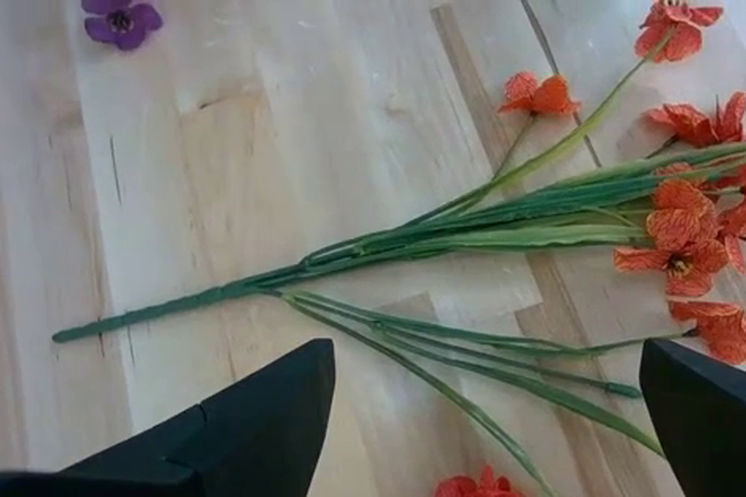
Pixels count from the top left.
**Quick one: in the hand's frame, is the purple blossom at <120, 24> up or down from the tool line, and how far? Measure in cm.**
Move 8.6 cm up.

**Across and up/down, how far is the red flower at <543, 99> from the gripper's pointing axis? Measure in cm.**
Move the gripper 3.0 cm to the right and 5.0 cm up.

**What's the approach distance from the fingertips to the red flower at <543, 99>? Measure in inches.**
5.7 in.

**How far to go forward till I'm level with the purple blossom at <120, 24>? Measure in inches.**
I'd say 7.4 in.

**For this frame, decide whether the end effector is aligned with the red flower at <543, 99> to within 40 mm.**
No

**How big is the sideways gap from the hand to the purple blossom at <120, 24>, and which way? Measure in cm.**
I'd say 17.9 cm to the left.

